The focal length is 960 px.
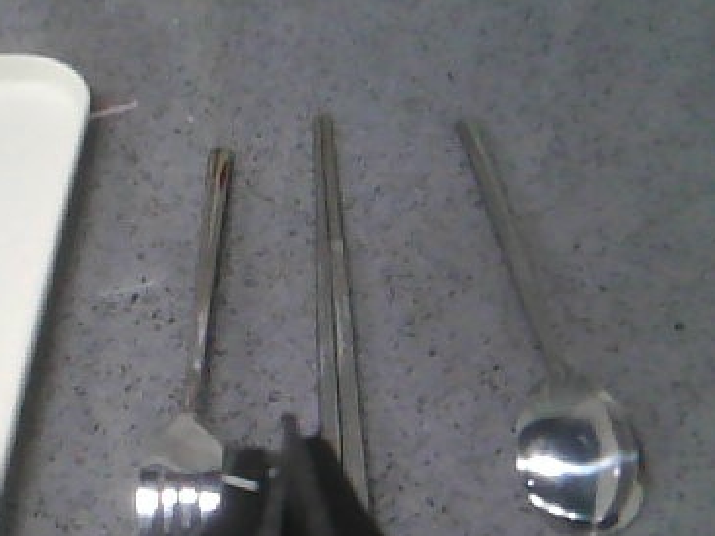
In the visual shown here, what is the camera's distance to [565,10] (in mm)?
456

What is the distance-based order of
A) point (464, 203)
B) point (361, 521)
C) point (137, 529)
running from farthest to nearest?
point (464, 203), point (137, 529), point (361, 521)

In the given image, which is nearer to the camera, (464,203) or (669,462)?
(669,462)

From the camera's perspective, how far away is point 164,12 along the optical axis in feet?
1.47

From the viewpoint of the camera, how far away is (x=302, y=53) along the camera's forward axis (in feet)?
1.40

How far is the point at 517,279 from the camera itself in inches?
13.35

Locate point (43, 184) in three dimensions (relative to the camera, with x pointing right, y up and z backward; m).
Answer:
(-0.122, 0.033, -0.363)

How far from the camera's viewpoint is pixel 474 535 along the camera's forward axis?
279 mm

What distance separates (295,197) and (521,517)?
0.483ft

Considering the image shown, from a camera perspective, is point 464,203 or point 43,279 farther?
point 464,203

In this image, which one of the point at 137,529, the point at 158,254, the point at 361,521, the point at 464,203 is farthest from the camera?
the point at 464,203

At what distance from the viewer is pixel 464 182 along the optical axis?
0.38 m

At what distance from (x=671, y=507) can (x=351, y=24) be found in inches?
10.10

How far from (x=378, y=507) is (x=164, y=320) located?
0.10m

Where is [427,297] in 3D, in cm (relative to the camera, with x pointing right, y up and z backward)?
(2.4, -1.0, -33.6)

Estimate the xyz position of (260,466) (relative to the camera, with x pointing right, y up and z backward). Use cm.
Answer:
(-1.1, -2.2, -10.5)

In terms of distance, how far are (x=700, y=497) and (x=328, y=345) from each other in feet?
0.39

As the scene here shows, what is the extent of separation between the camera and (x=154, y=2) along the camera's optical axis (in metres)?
0.45

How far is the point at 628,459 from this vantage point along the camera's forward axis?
11.60 inches

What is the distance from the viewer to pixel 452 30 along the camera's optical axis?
1.457ft

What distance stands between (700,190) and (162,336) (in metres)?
0.21

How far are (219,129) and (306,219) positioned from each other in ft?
0.21

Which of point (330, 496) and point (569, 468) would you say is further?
point (569, 468)
